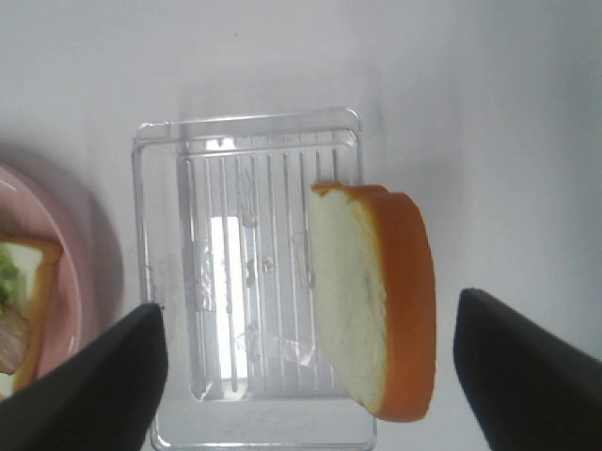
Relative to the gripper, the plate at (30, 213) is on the left.
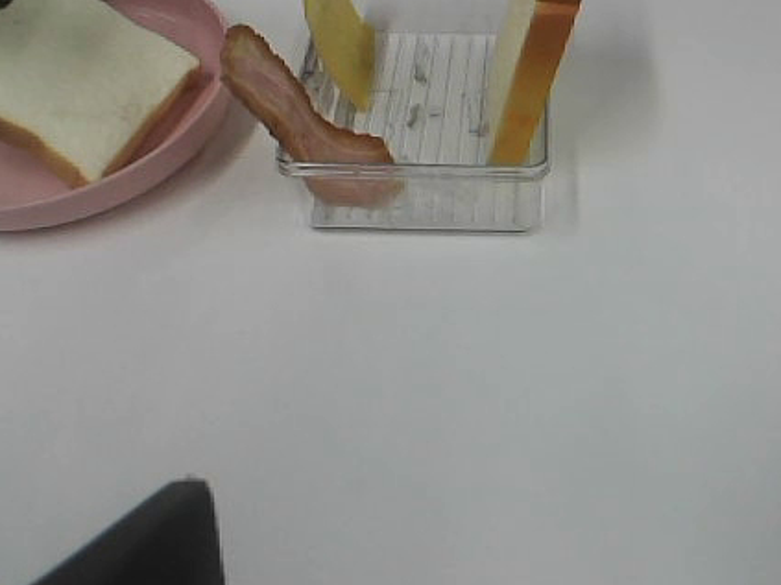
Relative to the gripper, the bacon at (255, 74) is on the left.
